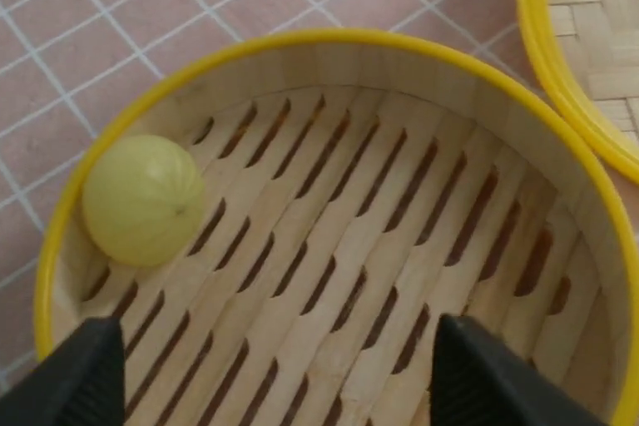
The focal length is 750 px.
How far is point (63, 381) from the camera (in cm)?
9.3
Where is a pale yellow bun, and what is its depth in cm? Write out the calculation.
Location: (143, 200)
Edges: (98, 247), (189, 155)
Span in pixels = sqrt((189 - 98)**2 + (247 - 155)**2) = 129 px
Physical span ~ 5.4 cm
Depth = focal length * physical span / span in pixels = 750 * 5.4 / 129 = 31.4 cm
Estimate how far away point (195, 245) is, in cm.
33.3
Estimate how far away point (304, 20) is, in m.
0.42
